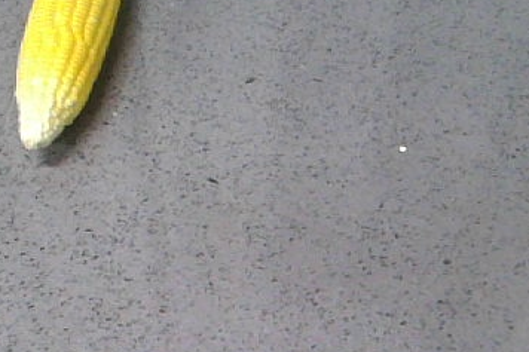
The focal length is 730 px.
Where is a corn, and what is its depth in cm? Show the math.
Position in the image: (73, 15)
Endpoints: (26, 29), (105, 51)
Apparent span = √((105 - 26)² + (51 - 29)²) = 82 px
True span ≈ 4.5 cm
Depth = focal length × true span / apparent span = 730 × 4.5 / 82 = 40.1 cm
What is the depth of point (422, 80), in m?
0.44
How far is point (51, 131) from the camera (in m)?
0.39
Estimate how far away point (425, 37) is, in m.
0.46
